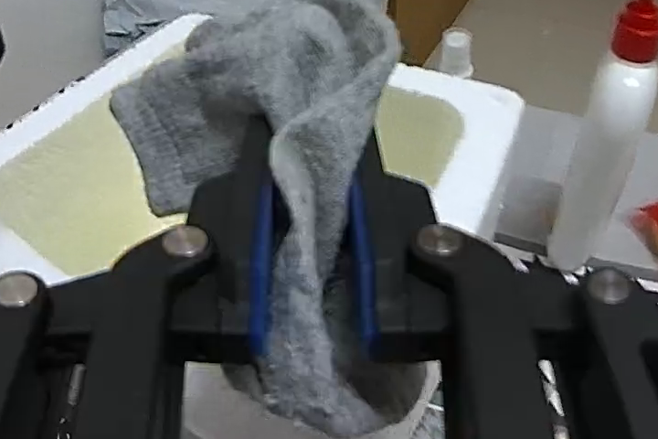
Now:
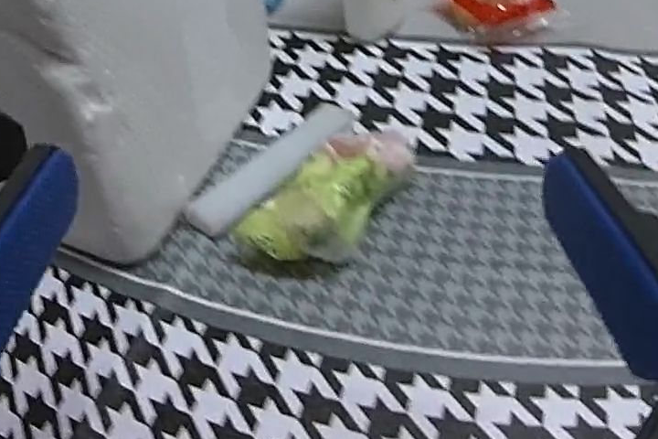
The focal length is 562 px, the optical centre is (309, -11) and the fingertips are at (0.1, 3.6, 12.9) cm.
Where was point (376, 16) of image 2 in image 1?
[588, 246]
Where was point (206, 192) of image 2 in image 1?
out of view
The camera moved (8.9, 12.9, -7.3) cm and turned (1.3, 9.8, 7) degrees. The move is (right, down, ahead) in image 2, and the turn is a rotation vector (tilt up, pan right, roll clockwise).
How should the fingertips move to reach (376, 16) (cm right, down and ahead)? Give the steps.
In image 1: (588, 246)
Lens distortion: too large to triangulate
Depth by eye ~ 38.5 cm
Right of the camera = (x - centre x) * depth / focal length = (376 - 309) * 38.5 / 562 = 4.6 cm
Down from the camera = (y - centre y) * depth / focal length = (16 - (-11)) * 38.5 / 562 = 1.8 cm
From the fingertips = (right, down, depth) - fingertips = (4.6, 1.8, 38.5) - (0.1, 3.6, 12.9) = (4.5, -1.8, 25.6) cm
Between the fingers? no
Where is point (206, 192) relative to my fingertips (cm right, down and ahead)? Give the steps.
In image 1: out of view, so can't triangulate
Depth by eye ~ 25.4 cm
Right of the camera ~ -5.0 cm
Down from the camera ~ 9.7 cm
From the fingertips = (right, down, depth) - fingertips = (-5.0, 9.7, 25.4) - (0.1, 3.6, 12.9) = (-5.1, 6.1, 12.5) cm
Between the fingers? no
